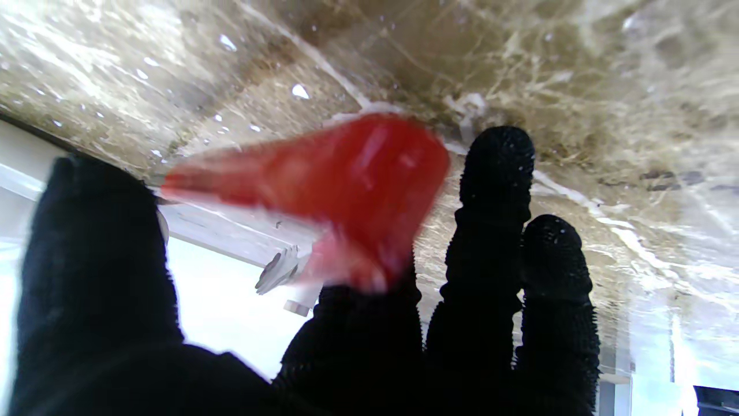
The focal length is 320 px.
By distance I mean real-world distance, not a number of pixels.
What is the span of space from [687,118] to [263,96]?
12.4 centimetres

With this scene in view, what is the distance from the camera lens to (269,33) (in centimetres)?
8.9

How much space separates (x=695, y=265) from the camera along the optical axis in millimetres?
130

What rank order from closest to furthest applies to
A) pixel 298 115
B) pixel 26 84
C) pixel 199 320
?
pixel 298 115
pixel 26 84
pixel 199 320

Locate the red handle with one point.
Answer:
(347, 184)

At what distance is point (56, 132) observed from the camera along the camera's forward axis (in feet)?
0.74

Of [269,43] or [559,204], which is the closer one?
[269,43]

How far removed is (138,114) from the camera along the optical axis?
0.16m

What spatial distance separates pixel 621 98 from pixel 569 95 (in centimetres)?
1.1

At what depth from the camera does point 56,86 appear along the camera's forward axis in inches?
6.37

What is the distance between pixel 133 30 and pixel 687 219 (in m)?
0.20

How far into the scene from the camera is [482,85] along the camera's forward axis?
3.27 inches

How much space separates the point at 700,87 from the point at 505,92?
0.04 meters

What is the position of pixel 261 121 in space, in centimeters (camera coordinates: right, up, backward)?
(-4.6, 3.8, -13.2)

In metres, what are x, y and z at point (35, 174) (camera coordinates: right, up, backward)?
(-0.247, 0.028, -0.227)

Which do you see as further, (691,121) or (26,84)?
(26,84)

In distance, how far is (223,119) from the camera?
13.9 cm

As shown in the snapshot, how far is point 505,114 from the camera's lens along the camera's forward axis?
90 millimetres
